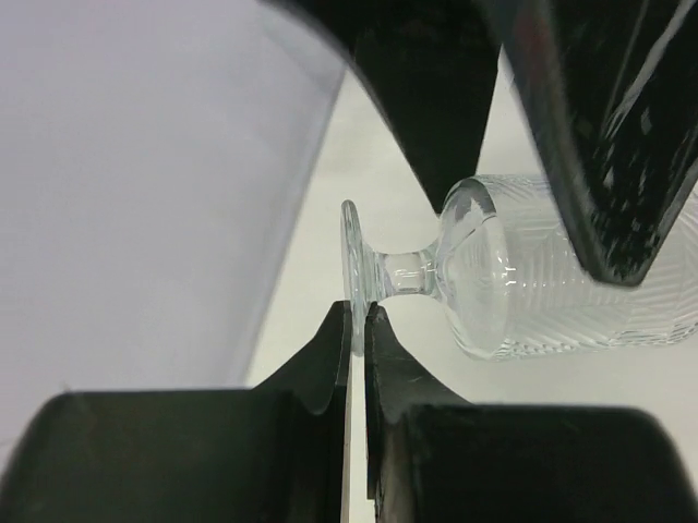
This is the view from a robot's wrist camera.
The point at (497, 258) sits 12.2 cm from the camera.
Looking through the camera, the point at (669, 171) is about 8.5 cm away.
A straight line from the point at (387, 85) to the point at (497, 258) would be 8.3 cm long.
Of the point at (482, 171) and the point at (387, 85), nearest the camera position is the point at (387, 85).
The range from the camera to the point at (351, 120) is 57.9 cm.
